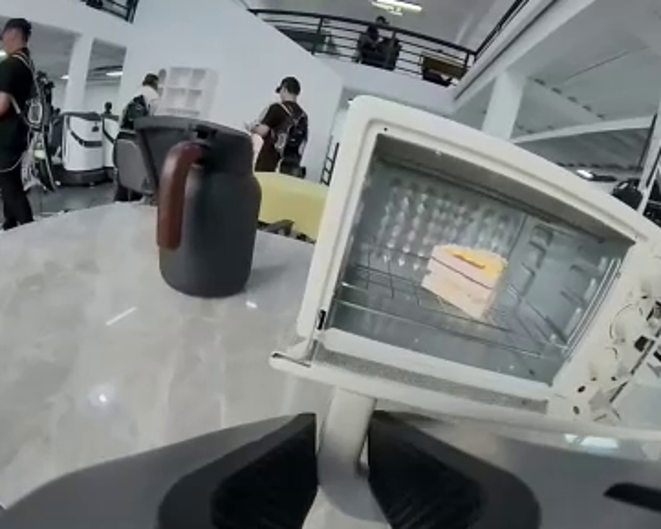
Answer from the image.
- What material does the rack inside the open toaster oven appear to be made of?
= Metal wire
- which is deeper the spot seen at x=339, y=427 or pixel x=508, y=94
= pixel x=508, y=94
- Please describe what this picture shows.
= A gripper is positioned in front of an open white toaster oven containing a slice of cake, beside a dark jug with a brown handle on a glossy pale tabletop, with several people in the background of a large indoor space.
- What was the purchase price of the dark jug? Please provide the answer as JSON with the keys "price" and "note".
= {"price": null, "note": "The purchase price cannot be determined from the photo."}
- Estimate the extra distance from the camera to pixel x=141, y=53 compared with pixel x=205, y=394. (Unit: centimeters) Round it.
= 298
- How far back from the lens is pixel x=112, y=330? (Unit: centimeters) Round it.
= 25
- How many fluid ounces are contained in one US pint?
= 16 fluid ounces
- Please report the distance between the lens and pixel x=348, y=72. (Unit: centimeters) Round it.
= 420
